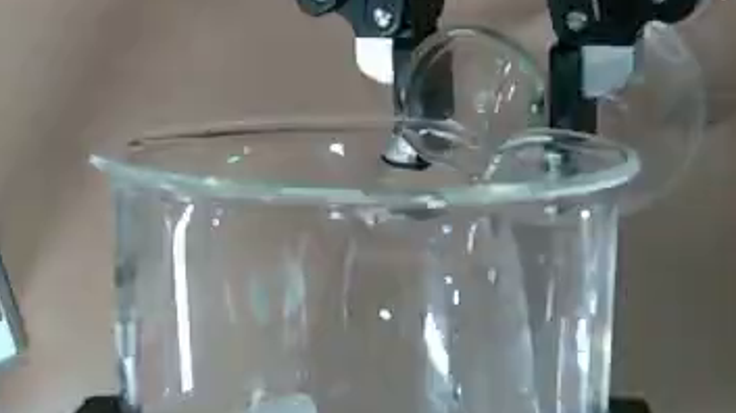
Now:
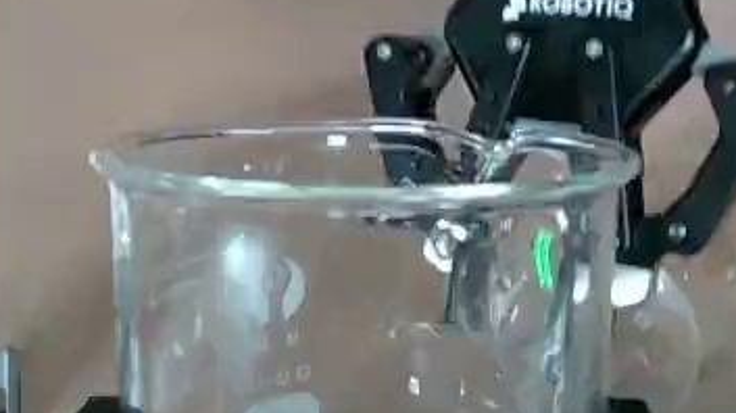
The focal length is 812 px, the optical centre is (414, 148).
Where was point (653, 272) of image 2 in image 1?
[636, 44]
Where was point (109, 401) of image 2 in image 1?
on the gripper
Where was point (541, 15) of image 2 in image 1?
out of view
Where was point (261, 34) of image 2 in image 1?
out of view
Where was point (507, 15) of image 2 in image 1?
out of view
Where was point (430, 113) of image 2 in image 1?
out of view
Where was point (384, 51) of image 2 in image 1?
out of view
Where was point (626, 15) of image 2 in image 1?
out of view
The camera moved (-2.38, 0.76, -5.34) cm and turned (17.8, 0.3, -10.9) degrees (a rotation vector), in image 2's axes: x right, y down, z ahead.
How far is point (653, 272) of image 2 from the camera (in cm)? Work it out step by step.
Match in image 1: (636, 44)
Lens distortion: small
With the camera's turn undone = (636, 44) rotated by (-17.8, -0.3, 10.9) degrees = (627, 342)
Shift in y = 342 - 272 = 70 px
Pixels from centre = 342 - 148 = 194 px
Depth = (focal length * move down - pixels from centre * move ahead) / shift = (812 * 0.76 - 194 * (-5.34)) / 70 = (617.12 - (-1035.96)) / 70 = 1653.08 / 70 = 23.6 cm
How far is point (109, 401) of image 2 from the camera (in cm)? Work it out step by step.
Match in image 1: it moves with the camera, so can't triangulate
Depth ~ 13.4 cm
